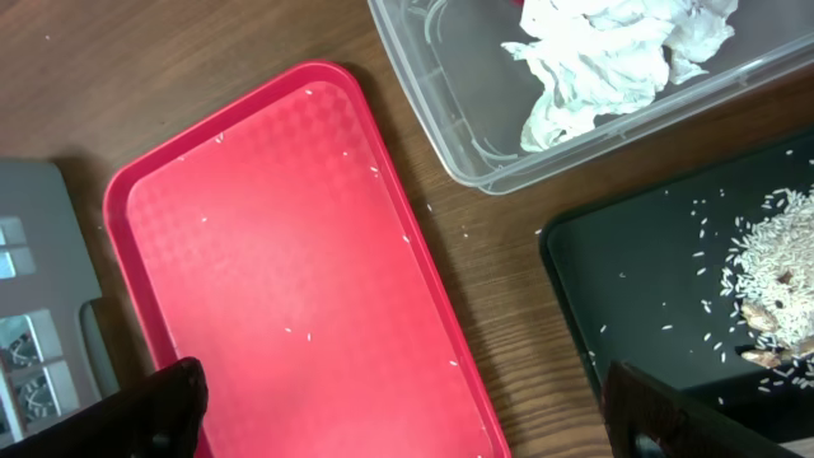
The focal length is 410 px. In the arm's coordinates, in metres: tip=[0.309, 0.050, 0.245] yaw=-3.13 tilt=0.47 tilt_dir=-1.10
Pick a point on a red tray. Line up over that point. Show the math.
Red tray: at (281, 275)
Going straight down, the gripper lands at: (473, 268)
Error right in the image ≈ -0.176 m
Error up in the image ≈ -0.012 m
Image right, in the arm's axes = (cos(yaw), sin(yaw)) = (cos(-3.13), sin(-3.13)) = (-1.000, -0.012)
Image up, in the arm's axes = (-sin(yaw), cos(yaw)) = (0.012, -1.000)
Move = error right × image right + error up × image up = -0.176 × (-1.000, -0.012) + (-0.012) × (0.012, -1.000) = (0.176, 0.014) m
Target = tip + move = (0.309, 0.050) + (0.176, 0.014) = (0.485, 0.064) m
Length of the move = √(0.176² + 0.014²) = 0.177 m
Lined up before the move (within 0.02 m)? 0.177 ≥ 0.02, so no
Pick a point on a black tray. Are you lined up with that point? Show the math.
Black tray: at (620, 243)
Going straight down, the gripper lands at: (473, 268)
Error right in the image ≈ 0.112 m
Error up in the image ≈ 0.023 m
Image right, in the arm's axes = (cos(yaw), sin(yaw)) = (cos(-3.13), sin(-3.13)) = (-1.000, -0.012)
Image up, in the arm's axes = (-sin(yaw), cos(yaw)) = (0.012, -1.000)
Move = error right × image right + error up × image up = 0.112 × (-1.000, -0.012) + 0.023 × (0.012, -1.000) = (-0.112, -0.024) m
Target = tip + move = (0.309, 0.050) + (-0.112, -0.024) = (0.197, 0.026) m
Length of the move = √((-0.112)² + (-0.024)²) = 0.115 m
Lined up (within 0.02 m)? 0.115 ≥ 0.02, so no
